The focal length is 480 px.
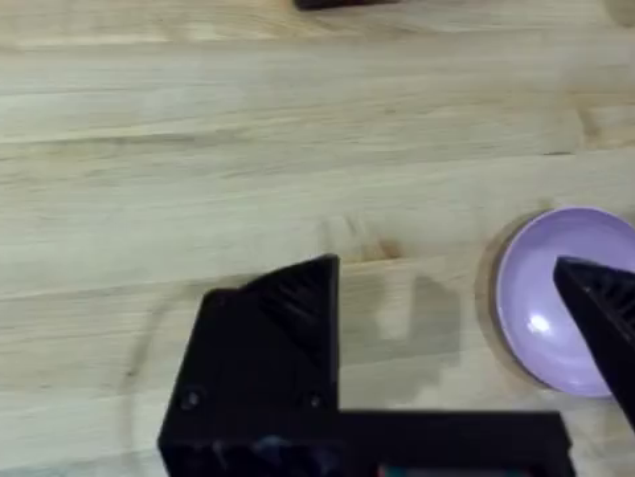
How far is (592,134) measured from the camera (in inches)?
19.28

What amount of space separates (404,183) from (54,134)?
0.33 meters

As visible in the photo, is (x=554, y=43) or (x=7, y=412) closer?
(x=7, y=412)

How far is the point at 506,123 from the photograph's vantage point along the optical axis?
0.48 m

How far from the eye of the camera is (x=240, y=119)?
0.46 m

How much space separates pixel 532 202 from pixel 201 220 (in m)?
0.32

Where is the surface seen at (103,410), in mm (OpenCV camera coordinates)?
(-179, 144, 412)

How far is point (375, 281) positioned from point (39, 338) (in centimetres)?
29.4

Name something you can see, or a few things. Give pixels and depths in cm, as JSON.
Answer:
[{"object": "plate", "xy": [531, 288], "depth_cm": 45.7}]

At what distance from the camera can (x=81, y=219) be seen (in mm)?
437

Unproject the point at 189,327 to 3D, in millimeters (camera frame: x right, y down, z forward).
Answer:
(-112, 79, 429)

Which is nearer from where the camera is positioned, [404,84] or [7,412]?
[7,412]

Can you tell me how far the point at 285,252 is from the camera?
44.6cm

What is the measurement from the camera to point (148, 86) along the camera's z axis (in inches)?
18.21

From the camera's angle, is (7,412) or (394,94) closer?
(7,412)

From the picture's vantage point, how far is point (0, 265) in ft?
1.40

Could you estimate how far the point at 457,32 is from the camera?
497mm

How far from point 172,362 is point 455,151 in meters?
0.33
